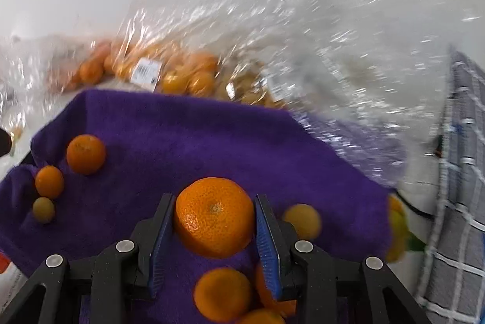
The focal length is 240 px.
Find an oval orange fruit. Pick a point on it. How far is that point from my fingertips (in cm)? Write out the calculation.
Where the fingertips would meet: at (216, 205), depth ~ 12.9 cm
Oval orange fruit: at (214, 218), depth ~ 10.0 cm
Ahead = object depth - fingertip depth = 10.0 - 12.9 = -2.9 cm
Right of the fingertips ~ -0.1 cm
Down from the fingertips ~ -0.3 cm
Straight-line distance = sqrt(ahead**2 + right**2 + down**2) = sqrt((-2.9)**2 + (-0.1)**2 + (-0.3)**2) = 2.9 cm
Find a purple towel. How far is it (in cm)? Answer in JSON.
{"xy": [163, 142], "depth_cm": 23.9}
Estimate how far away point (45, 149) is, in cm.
21.8
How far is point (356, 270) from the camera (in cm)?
6.5
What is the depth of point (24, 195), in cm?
18.6
